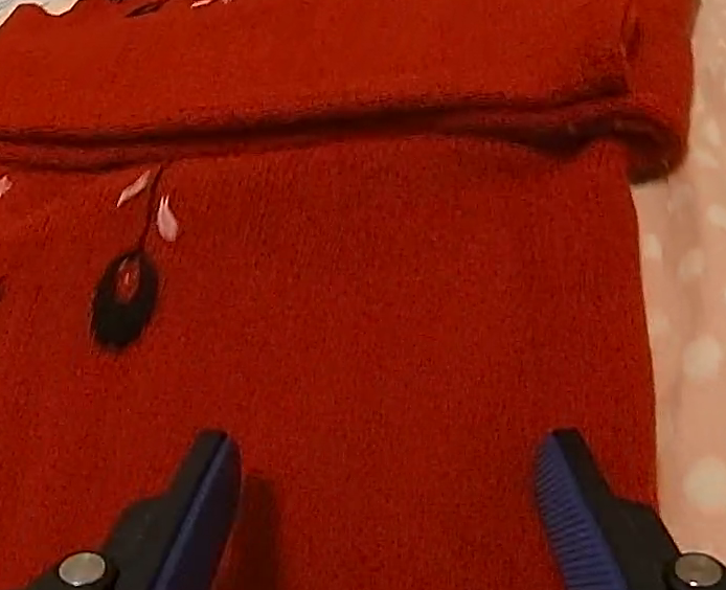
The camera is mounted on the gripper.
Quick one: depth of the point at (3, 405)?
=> about 15.5cm
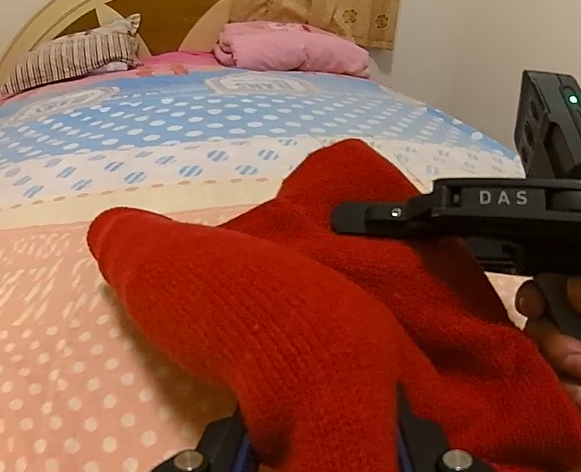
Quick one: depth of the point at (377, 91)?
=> about 113.4cm
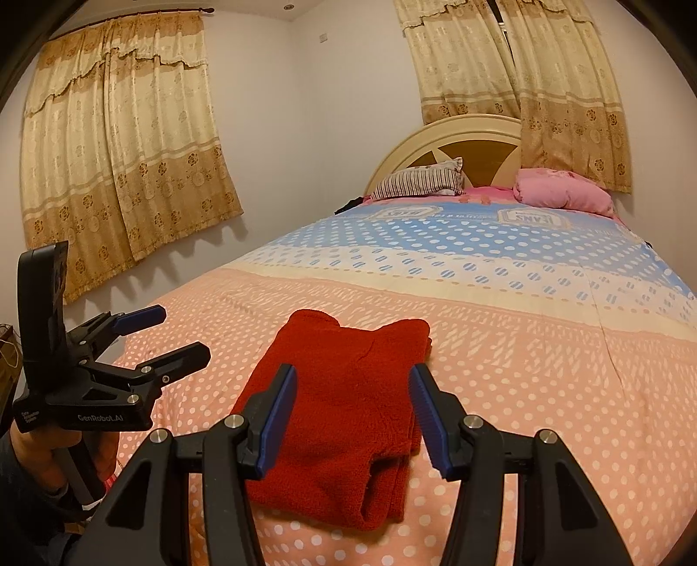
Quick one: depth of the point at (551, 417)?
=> about 19.5cm
